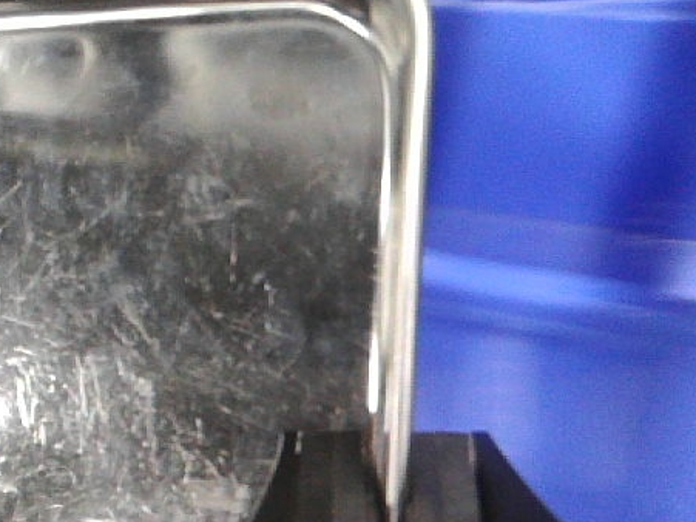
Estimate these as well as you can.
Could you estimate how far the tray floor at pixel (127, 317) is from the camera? ~16.7 cm
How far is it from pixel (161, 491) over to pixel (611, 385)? ~20.0 cm
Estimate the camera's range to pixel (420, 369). ~32.1 cm
